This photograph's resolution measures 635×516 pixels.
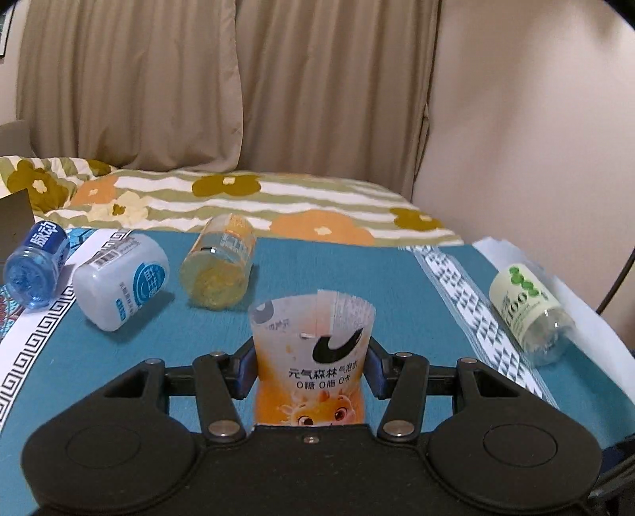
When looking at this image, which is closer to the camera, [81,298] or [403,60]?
[81,298]

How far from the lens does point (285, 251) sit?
13.81 inches

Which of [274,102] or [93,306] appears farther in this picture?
[274,102]

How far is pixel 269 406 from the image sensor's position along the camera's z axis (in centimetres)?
11.4

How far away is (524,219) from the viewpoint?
0.681 m

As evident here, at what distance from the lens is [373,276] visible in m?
0.330

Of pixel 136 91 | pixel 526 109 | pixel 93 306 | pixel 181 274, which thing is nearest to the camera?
pixel 93 306

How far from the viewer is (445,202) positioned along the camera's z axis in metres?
1.038

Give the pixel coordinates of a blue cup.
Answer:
(36, 270)

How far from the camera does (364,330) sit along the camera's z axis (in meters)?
0.112

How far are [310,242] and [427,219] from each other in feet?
2.304

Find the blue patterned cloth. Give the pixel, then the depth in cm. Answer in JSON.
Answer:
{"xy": [357, 278], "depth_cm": 32.1}

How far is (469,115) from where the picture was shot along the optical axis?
0.859 m

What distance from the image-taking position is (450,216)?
1014 mm

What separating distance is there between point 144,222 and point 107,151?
781 mm

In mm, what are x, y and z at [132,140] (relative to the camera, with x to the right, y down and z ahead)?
(-872, -664, 1142)

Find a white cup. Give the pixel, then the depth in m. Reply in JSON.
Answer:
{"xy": [123, 282], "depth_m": 0.190}

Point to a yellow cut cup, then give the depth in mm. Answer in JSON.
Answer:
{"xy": [312, 364], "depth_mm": 106}

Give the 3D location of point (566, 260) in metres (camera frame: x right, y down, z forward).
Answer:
(0.650, -0.040, 0.546)

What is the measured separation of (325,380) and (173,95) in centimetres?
138.1

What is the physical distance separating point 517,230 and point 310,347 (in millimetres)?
872
